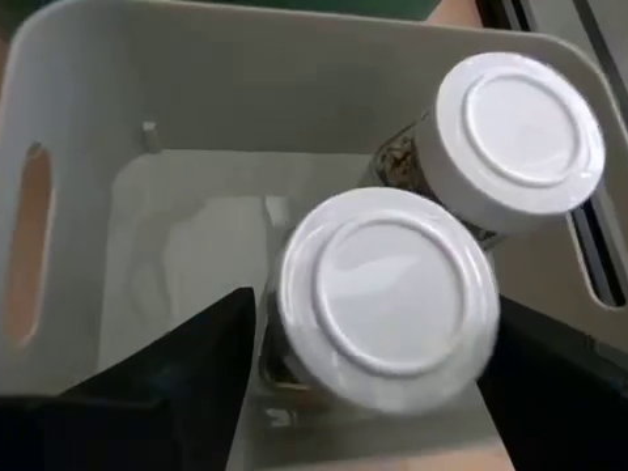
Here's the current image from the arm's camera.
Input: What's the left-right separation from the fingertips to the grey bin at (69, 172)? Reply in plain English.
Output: Approximately 95mm left.
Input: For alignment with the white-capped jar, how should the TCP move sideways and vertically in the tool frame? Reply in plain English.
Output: Go 3mm right and 17mm up.
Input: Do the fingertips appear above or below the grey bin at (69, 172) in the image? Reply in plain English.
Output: In the image, the fingertips are below the grey bin at (69, 172).
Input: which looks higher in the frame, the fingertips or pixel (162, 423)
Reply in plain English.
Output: In the frame, the fingertips appear higher than pixel (162, 423).
